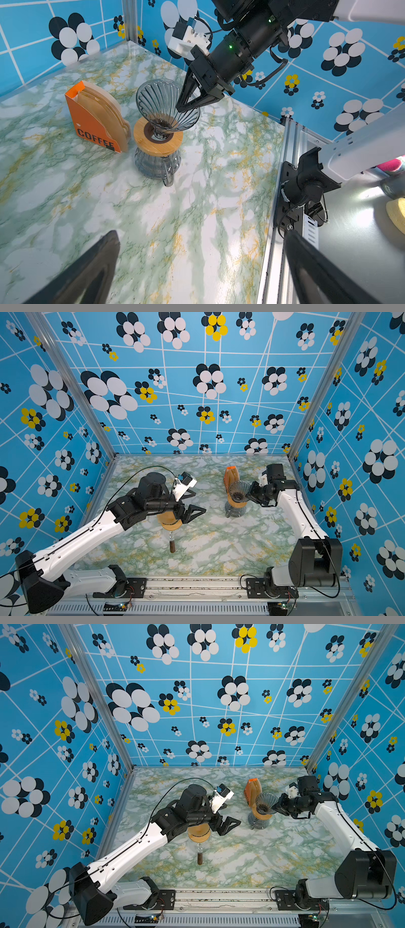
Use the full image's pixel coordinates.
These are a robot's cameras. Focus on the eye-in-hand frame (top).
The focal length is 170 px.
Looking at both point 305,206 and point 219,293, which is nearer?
point 219,293

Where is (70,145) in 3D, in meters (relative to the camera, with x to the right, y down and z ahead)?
(-0.308, -0.015, 0.395)

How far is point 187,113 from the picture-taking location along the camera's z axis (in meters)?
0.333

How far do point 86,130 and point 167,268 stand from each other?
32.1cm

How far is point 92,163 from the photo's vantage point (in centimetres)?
38.8

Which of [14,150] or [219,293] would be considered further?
[14,150]

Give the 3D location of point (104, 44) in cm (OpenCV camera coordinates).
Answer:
(-37.4, -38.2, 62.2)

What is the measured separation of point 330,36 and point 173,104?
0.489 meters

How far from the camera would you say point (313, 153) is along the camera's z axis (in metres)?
0.386

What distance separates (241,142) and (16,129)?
22.34 inches

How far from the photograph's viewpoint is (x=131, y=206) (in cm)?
36.5

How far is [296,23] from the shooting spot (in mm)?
476

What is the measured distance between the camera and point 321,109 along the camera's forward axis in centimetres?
60.4

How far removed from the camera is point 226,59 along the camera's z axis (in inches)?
9.94

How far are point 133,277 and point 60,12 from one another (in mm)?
652

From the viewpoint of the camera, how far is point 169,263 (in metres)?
0.333

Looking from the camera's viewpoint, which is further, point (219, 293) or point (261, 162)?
point (261, 162)
